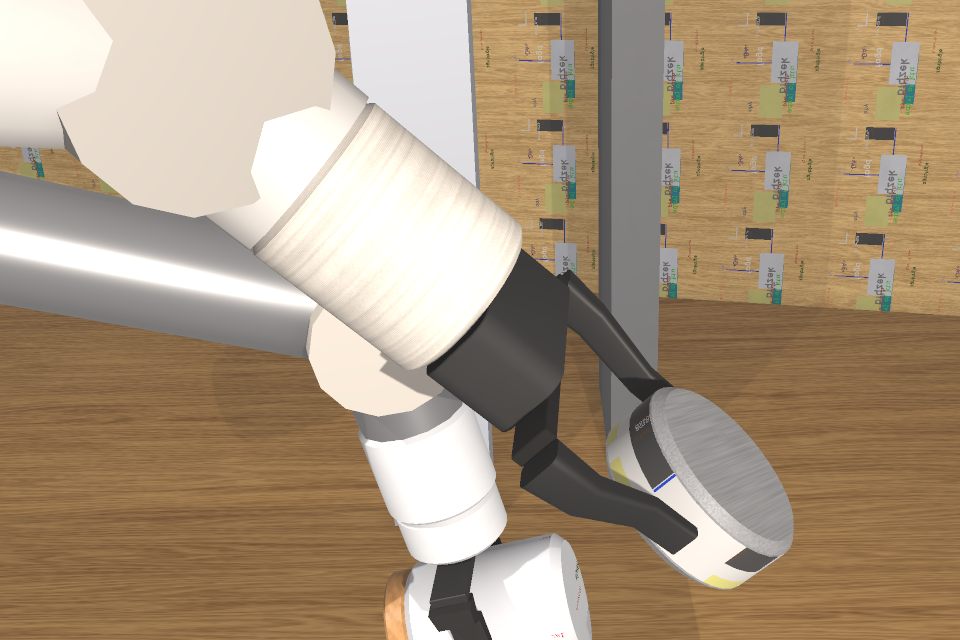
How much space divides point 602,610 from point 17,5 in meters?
1.860

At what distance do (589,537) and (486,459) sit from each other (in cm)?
159.2

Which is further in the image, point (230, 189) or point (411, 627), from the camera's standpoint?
point (411, 627)

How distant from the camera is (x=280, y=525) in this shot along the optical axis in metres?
2.336

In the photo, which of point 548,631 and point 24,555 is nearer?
point 548,631

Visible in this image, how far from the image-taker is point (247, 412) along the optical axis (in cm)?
278.2

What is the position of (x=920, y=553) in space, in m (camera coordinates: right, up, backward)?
(0.835, -0.443, -2.153)

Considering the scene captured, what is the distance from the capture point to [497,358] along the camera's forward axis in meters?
0.417

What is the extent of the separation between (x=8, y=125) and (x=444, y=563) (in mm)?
439

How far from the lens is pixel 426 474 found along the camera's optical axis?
2.236ft

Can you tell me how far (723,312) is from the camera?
10.436 feet

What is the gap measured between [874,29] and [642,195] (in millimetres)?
1076

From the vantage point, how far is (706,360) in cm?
291.9

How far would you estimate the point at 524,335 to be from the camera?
0.423 meters

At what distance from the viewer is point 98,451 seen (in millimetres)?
2644

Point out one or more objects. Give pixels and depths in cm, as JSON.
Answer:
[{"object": "can", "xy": [704, 485], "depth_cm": 44.6}]

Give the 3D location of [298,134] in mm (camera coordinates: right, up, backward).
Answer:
(-63, 64, -394)

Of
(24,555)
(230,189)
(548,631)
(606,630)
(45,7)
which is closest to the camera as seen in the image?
(45,7)
